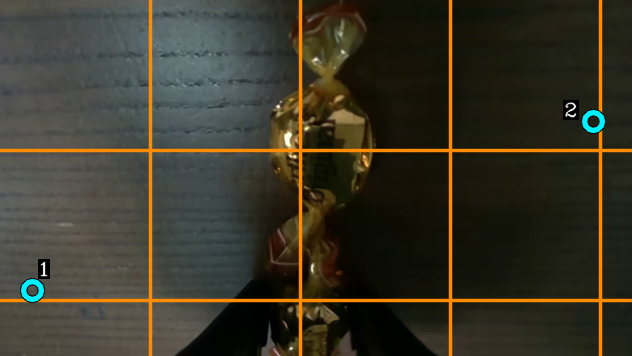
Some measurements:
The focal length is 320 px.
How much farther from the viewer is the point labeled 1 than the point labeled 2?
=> 2.4 cm
